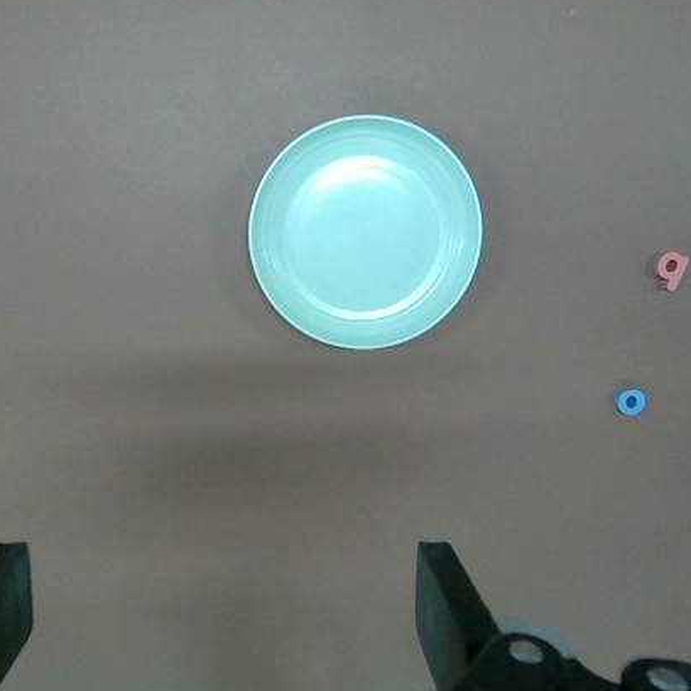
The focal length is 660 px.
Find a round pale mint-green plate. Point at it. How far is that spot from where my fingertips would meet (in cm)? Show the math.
Where the fingertips would meet: at (226, 557), depth ≈ 16.4 cm
Round pale mint-green plate: at (365, 230), depth ≈ 57.2 cm
Ahead = object depth - fingertip depth = 57.2 - 16.4 = 40.8 cm
Right of the fingertips ≈ 9.6 cm
Down from the fingertips ≈ -13.1 cm
Straight-line distance = √(ahead² + right² + down²) = √(40.8² + 9.6² + (-13.1)²) = 43.9 cm
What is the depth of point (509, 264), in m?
0.582
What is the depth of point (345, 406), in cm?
60.1
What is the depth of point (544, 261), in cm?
58.1
